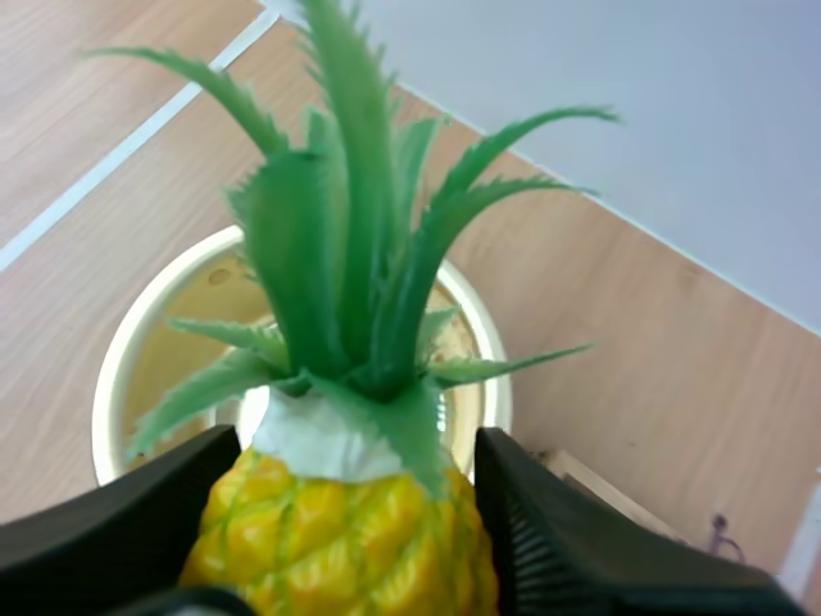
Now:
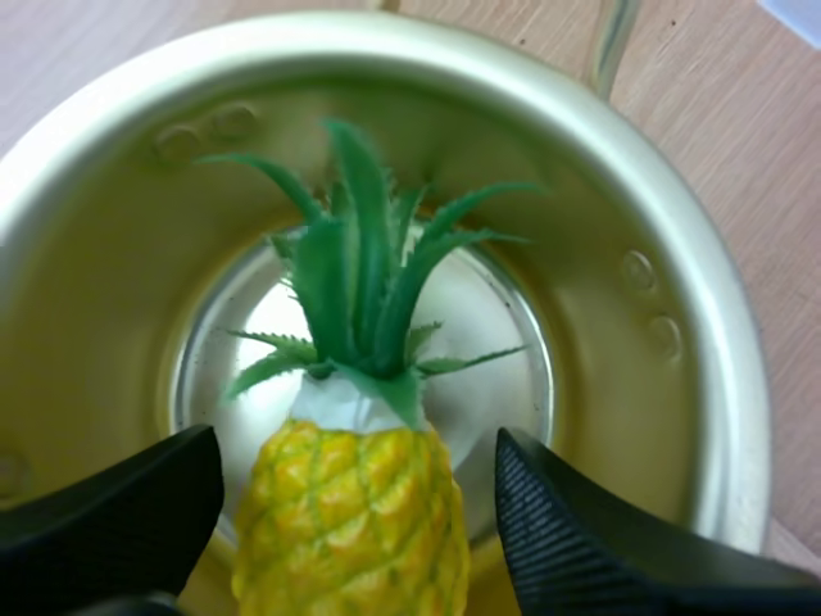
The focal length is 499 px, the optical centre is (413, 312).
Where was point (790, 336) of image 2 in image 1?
[582, 352]
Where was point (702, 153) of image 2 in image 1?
[518, 251]
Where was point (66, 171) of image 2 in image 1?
[171, 290]
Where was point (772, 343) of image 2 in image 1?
[572, 357]
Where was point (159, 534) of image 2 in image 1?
on the gripper
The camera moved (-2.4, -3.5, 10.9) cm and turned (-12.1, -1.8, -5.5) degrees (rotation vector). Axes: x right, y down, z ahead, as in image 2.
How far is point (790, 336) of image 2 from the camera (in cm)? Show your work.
In image 1: (582, 352)
Lens distortion: small
Without the rotation = (582, 352) rotated by (12.1, 1.8, 5.5) degrees = (600, 263)
Parallax in x = 600 − 790 = -190 px
Pixels from centre = 600 − 413 = 187 px
Depth = (focal length × move right − pixels from centre × move ahead) / parallax = (499 × (-2.4) − 187 × 10.9) / (-190) = (-1197.6 − 2038.3) / (-190) = -3235.9 / (-190) = 17.0 cm
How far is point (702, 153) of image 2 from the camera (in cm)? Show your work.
In image 1: (518, 251)
Lens distortion: small
Without the rotation = (518, 251) rotated by (12.1, 1.8, 5.5) degrees = (551, 151)
Parallax in x = 551 − 702 = -151 px
Pixels from centre = 551 − 413 = 138 px
Depth = (focal length × move right − pixels from centre × move ahead) / parallax = (499 × (-2.4) − 138 × 10.9) / (-151) = (-1197.6 − 1504.2) / (-151) = -2701.8 / (-151) = 17.9 cm
